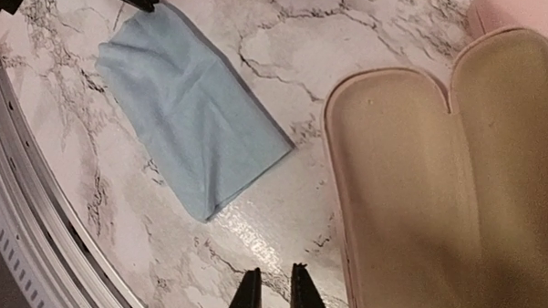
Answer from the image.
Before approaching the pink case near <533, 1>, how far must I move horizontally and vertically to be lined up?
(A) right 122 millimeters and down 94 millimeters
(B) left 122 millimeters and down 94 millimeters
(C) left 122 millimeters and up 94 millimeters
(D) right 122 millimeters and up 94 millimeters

D

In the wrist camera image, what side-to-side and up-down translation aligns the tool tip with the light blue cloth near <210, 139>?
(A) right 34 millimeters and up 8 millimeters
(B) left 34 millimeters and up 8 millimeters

B

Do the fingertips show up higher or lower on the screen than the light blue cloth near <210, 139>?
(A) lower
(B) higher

A

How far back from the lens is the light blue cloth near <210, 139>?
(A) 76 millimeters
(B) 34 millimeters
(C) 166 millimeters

C

